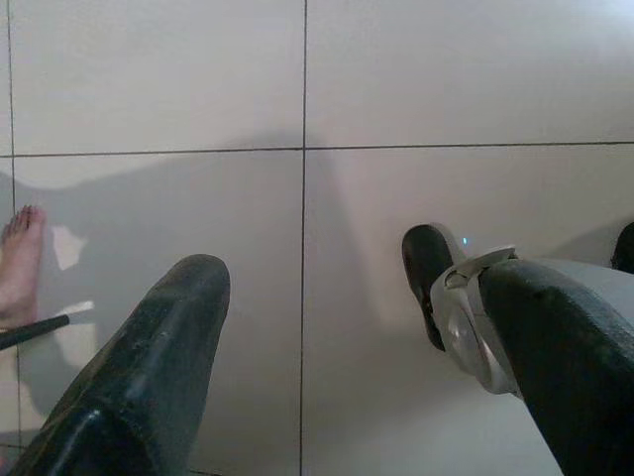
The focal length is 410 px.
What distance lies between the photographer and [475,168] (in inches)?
22.55

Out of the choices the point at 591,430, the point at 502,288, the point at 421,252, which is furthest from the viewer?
the point at 421,252

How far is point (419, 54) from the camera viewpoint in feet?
1.857

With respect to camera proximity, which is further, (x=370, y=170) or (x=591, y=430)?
(x=370, y=170)

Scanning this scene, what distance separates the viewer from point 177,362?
67mm

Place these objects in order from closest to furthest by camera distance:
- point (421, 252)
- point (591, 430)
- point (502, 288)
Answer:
point (591, 430) < point (502, 288) < point (421, 252)

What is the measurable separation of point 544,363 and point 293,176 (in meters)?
0.544

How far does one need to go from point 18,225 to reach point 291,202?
46.4 cm

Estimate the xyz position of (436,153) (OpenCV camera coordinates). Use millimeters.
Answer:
(175, -123, 580)

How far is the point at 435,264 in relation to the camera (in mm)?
516

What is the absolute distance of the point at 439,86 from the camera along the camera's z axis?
56.9 centimetres

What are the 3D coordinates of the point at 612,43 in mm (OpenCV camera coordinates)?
(404, -264, 532)

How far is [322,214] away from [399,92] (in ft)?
0.693

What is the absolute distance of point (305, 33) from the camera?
0.586 meters

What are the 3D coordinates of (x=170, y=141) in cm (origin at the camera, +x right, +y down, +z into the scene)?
(-23.3, -15.3, 63.5)

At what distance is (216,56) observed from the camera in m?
0.610

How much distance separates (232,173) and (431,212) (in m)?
0.308

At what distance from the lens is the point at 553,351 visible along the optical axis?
75 millimetres

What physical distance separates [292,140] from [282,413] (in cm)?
43.0

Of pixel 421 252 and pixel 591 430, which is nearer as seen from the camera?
pixel 591 430

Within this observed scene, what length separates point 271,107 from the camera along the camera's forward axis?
0.607 m

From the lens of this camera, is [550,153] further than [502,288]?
Yes
